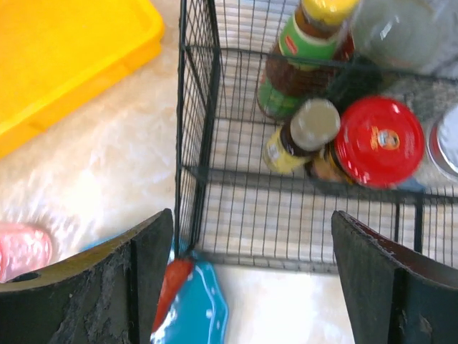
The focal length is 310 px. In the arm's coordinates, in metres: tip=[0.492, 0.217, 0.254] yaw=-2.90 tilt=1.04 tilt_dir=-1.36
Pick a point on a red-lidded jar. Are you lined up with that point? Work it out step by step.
Red-lidded jar: pixel (379, 141)
Going straight down, the gripper lands at: (242, 223)
Offset right in the image ≈ 0.094 m
Offset up in the image ≈ 0.056 m
Image right, in the arm's axes = (cos(yaw), sin(yaw)) = (cos(-2.90), sin(-2.90)) = (-0.971, -0.239)
Image up, in the arm's axes = (-sin(yaw), cos(yaw)) = (0.239, -0.971)
Move = offset right × image right + offset up × image up = 0.094 × (-0.971, -0.239) + 0.056 × (0.239, -0.971) = (-0.078, -0.077) m
Target = tip + move = (0.492, 0.217) + (-0.078, -0.077) = (0.414, 0.140) m
Length of the move = √((-0.078)² + (-0.077)²) = 0.110 m
Lined up (within 0.02 m)? 0.110 ≥ 0.02, so no
